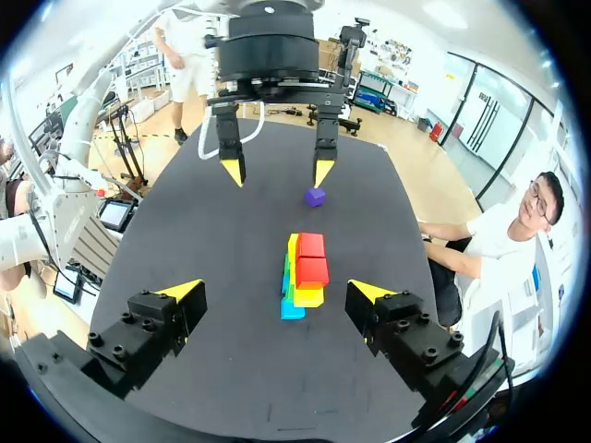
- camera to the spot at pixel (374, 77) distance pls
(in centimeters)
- about 262 centimeters
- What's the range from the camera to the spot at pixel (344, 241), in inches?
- about 14 inches
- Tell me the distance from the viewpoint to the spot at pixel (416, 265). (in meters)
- about 0.35 meters
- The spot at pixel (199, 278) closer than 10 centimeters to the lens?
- no
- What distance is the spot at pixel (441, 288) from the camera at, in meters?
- about 0.49 meters
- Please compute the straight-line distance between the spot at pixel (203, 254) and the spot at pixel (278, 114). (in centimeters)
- about 243 centimeters
